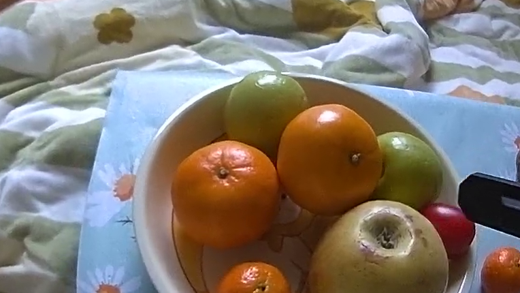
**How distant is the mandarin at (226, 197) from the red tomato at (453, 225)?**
roughly 0.13 m

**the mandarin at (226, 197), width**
roughly 0.06 m

